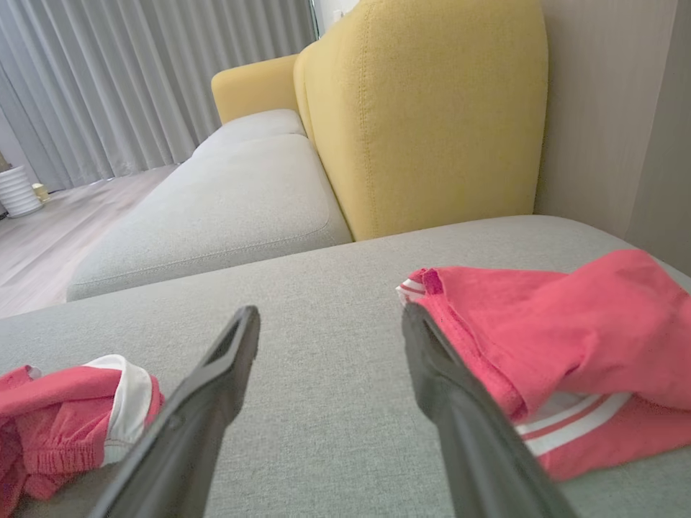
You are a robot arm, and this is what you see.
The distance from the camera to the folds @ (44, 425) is 19.5 cm.
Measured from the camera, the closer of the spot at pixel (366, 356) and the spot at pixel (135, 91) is the spot at pixel (366, 356).
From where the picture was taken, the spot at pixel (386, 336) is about 30.0 cm away.
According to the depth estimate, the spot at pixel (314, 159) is 116.7 cm from the camera.
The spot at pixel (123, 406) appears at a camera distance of 20.4 cm.
